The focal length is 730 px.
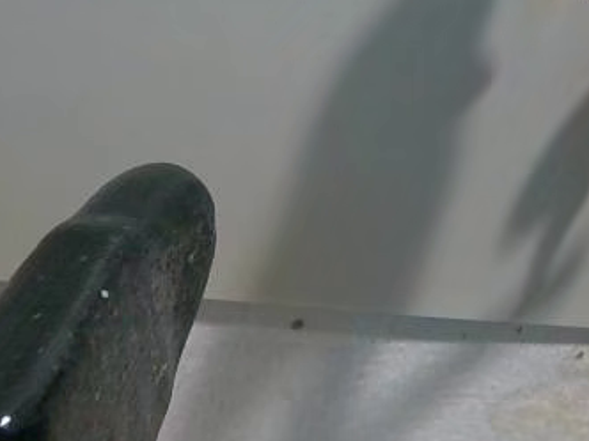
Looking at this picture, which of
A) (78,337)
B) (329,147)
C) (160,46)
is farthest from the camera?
(329,147)

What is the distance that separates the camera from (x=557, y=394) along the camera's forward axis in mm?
275

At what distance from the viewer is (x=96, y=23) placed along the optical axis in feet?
0.556

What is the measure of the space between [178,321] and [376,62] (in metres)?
0.117

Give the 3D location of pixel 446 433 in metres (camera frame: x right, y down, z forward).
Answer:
(0.056, 0.078, 0.270)

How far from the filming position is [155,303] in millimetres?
82

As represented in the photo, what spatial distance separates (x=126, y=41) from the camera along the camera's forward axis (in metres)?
0.173

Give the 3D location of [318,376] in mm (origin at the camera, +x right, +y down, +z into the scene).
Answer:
(8, 51, 242)

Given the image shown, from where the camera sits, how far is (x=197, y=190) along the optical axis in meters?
0.098

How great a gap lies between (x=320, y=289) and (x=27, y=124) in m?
0.095

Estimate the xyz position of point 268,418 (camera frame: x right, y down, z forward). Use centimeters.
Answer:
(-0.8, 6.5, 24.6)

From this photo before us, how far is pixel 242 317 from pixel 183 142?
6.1cm

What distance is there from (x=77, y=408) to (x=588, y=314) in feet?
0.752

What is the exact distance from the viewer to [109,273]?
7.2cm

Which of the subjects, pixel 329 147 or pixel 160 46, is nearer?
pixel 160 46

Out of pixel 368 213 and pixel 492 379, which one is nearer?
pixel 368 213

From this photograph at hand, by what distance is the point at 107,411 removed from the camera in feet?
0.234

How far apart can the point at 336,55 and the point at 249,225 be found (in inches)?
2.11

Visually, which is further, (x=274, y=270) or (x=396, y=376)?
(x=396, y=376)

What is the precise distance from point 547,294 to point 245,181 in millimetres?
118

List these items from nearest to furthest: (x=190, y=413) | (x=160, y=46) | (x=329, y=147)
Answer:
(x=160, y=46)
(x=329, y=147)
(x=190, y=413)

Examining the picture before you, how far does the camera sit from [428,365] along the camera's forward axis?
0.821 ft

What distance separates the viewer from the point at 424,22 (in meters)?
0.186
